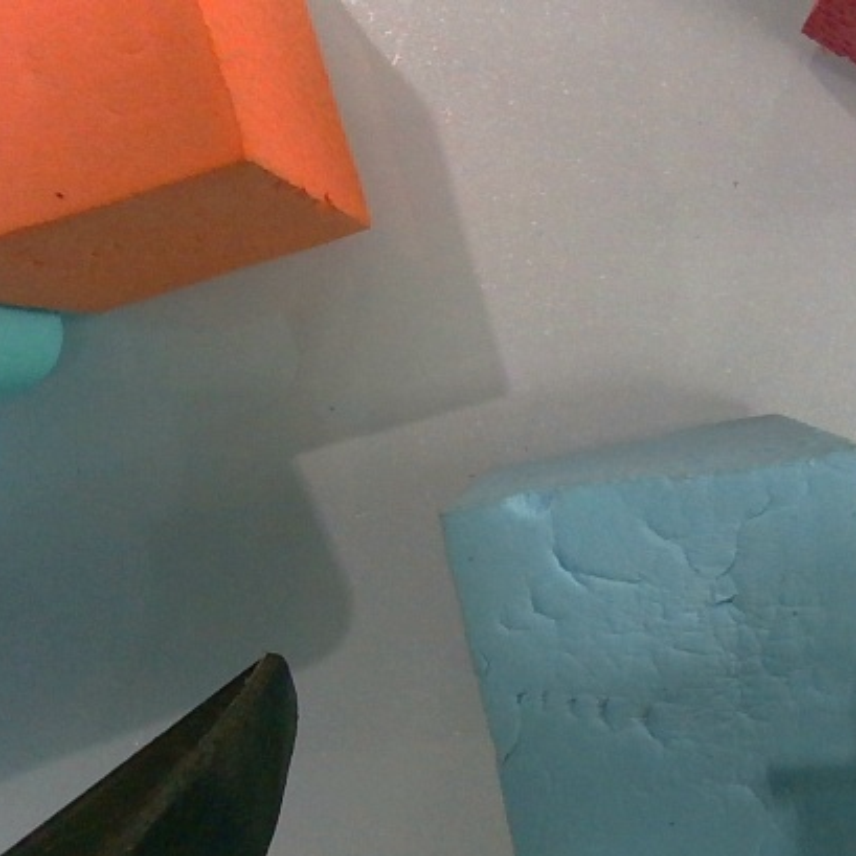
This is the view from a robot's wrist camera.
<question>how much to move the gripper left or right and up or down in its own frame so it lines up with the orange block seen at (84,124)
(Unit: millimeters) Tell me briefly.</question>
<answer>You'd move 70 mm to the left and 59 mm up.</answer>
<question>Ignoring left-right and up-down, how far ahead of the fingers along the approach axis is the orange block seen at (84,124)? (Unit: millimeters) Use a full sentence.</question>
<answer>Ignoring sideways offset, the orange block seen at (84,124) is ahead of the fingertips along the approach axis by 44 mm.</answer>
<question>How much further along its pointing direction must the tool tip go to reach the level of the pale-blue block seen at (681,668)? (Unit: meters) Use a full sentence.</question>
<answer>For the fingertips to be even with the pale-blue block seen at (681,668), the arm must advance 0.009 m.</answer>
